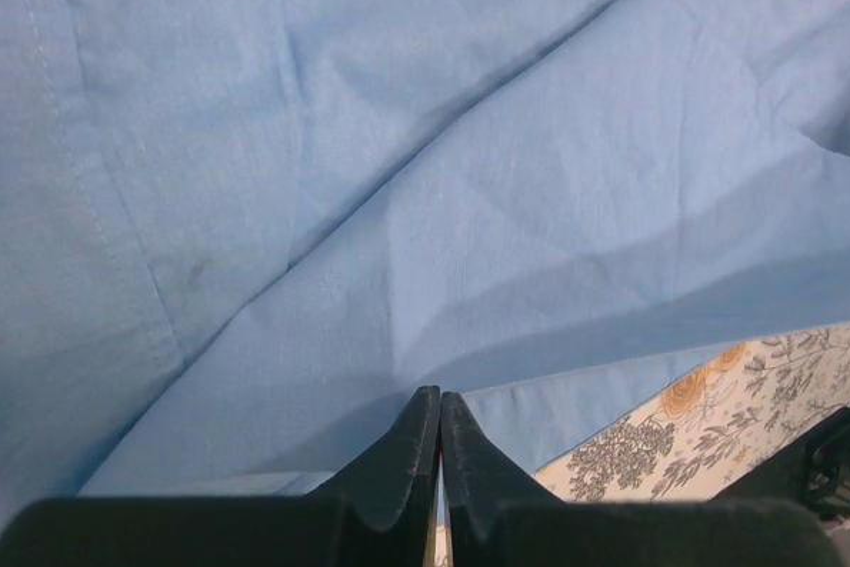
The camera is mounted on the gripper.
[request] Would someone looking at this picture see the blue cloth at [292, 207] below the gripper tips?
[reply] No.
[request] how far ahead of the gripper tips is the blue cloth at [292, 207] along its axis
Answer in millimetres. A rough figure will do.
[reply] 47 millimeters.
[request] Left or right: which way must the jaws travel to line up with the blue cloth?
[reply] Left.
